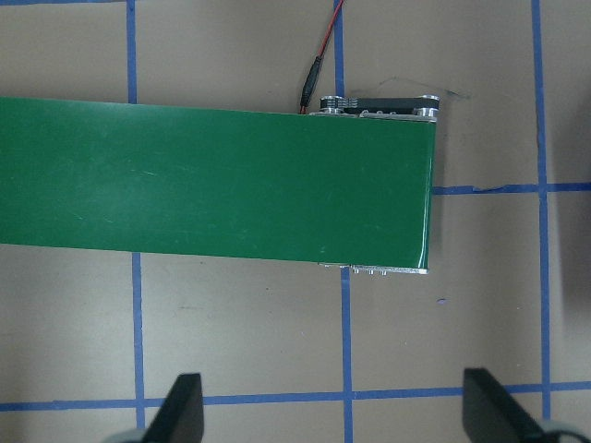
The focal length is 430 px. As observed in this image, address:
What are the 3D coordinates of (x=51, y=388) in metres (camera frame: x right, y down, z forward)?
(-0.295, 0.201, 0.502)

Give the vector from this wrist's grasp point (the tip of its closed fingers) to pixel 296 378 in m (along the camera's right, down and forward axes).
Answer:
(-0.016, 0.131, 0.350)

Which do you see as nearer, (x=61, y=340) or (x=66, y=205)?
(x=66, y=205)

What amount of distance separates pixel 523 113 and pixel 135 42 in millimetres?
469

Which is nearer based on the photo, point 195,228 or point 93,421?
point 195,228

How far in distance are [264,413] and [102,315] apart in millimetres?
224

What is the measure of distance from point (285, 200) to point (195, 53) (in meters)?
0.218

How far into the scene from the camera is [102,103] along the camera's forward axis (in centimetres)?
43.3

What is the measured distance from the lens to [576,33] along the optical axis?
51.2 cm

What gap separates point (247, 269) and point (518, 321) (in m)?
0.333

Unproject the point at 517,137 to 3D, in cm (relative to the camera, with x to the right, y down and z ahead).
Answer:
(26.0, -9.7, 51.2)

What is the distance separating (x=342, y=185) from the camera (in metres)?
0.437

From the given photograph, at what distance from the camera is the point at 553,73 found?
0.512 metres

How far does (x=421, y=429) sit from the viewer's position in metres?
0.513

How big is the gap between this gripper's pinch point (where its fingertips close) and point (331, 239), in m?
0.281

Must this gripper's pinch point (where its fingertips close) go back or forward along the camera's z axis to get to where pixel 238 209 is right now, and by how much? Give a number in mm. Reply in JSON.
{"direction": "forward", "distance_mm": 276}

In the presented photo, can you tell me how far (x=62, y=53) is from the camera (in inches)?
19.63

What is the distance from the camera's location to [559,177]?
0.514 m

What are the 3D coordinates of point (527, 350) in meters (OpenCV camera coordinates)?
(0.275, 0.160, 0.516)

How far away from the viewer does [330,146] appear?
1.433 ft

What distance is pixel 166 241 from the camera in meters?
0.433

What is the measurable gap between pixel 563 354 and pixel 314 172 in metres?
0.382

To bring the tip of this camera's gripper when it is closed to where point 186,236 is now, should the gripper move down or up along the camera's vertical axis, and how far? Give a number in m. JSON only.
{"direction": "up", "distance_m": 0.042}

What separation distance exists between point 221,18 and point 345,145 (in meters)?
0.223
